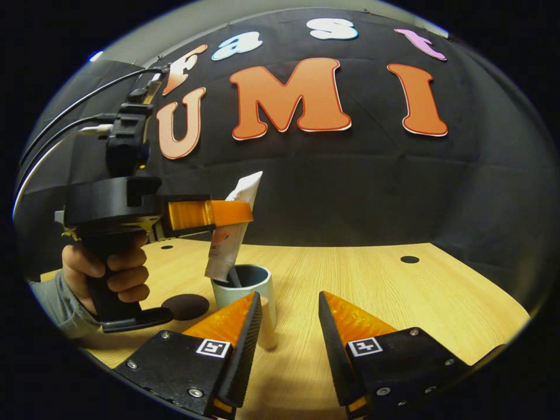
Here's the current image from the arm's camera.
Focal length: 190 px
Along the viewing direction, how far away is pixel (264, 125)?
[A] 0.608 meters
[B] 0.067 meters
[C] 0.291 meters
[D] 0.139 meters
A
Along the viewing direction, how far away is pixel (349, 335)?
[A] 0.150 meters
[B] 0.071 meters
B
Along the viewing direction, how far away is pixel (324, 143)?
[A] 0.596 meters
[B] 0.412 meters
A
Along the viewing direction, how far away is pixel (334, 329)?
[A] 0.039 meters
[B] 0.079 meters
B
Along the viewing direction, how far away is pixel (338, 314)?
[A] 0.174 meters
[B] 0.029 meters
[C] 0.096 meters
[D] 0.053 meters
C
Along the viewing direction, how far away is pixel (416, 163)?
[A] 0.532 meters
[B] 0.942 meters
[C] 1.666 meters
A
